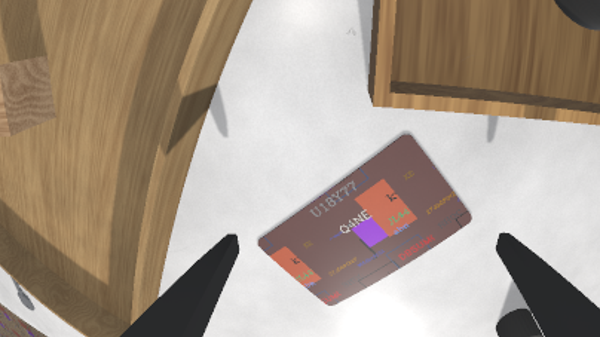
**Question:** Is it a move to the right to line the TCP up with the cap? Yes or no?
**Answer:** Yes.

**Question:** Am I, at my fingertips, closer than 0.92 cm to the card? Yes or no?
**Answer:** No.

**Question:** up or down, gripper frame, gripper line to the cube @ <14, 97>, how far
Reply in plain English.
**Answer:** Nudge it 6.2 cm up.

